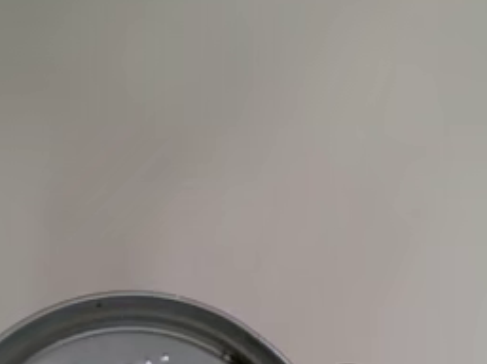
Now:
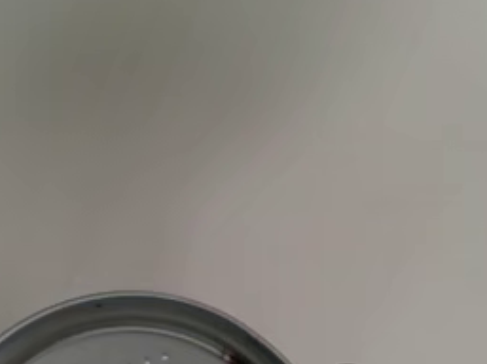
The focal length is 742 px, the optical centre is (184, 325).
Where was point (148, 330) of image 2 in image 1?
moved
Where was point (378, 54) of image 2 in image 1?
out of view
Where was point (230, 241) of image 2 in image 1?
[247, 32]
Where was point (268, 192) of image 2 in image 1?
out of view
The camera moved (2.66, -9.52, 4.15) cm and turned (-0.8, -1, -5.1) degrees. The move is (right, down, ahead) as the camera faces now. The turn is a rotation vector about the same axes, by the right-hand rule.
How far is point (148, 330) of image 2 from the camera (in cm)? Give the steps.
Same point in image 1: it moved, so can't triangulate
Depth by eye ≈ 10.7 cm
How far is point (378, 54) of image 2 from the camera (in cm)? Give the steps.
Same point in image 1: out of view, so can't triangulate
Depth by eye ≈ 29.3 cm
